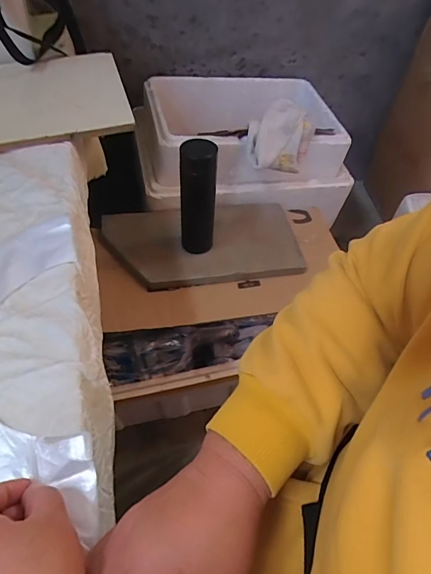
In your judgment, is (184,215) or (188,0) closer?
(184,215)

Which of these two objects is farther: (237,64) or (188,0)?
(237,64)

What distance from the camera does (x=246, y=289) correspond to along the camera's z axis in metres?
0.737

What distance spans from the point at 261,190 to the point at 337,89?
413mm

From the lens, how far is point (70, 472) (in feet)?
1.015

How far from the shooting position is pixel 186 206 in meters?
0.687

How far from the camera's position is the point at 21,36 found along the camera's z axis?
1.929ft

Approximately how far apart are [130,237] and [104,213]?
0.076 metres

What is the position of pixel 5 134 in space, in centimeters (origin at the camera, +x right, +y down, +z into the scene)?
(-33.0, -24.1, 62.0)

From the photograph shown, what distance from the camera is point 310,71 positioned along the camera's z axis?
0.970 m

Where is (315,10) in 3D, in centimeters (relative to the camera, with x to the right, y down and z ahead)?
(21.3, -58.8, 83.8)

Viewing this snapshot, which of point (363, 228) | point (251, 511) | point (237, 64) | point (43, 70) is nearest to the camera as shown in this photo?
point (251, 511)

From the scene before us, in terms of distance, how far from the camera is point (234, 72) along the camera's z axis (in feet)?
3.007

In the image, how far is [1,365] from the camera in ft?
1.202

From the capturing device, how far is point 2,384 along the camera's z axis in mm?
356

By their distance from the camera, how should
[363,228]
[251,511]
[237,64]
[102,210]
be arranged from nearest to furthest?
[251,511]
[102,210]
[237,64]
[363,228]

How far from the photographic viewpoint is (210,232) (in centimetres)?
74.7

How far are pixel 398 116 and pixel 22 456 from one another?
1.135m

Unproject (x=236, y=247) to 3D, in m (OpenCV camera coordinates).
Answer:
(0.042, -0.079, 0.778)

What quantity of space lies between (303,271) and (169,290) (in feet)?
0.842

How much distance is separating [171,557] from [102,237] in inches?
25.20

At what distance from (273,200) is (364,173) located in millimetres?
511
